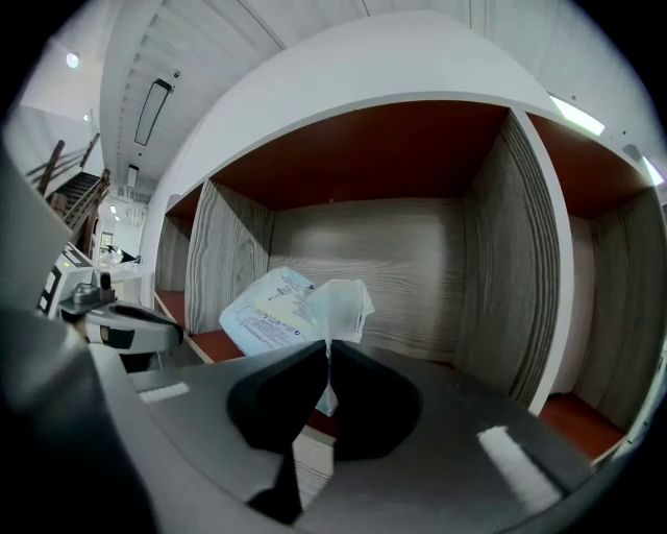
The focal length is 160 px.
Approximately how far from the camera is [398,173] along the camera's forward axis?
14.0 cm

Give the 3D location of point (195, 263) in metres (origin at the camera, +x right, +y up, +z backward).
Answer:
(-0.169, 0.002, -0.156)

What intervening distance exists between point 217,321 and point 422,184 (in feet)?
1.021

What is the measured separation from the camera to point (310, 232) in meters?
0.238

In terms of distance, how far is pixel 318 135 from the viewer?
103mm

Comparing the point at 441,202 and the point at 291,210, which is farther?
the point at 291,210

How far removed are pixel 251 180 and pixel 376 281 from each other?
20.2cm

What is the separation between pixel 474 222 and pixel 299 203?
235 millimetres

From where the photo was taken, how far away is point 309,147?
0.384ft

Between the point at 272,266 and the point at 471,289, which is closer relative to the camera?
the point at 471,289

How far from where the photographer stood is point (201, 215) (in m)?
0.157

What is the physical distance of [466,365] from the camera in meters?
0.109

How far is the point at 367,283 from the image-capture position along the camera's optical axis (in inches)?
7.72

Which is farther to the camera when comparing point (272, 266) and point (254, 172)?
point (272, 266)

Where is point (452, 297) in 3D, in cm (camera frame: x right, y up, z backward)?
(13.6, -3.7, -15.3)

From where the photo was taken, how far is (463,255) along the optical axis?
0.499ft

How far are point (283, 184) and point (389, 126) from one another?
0.138 m
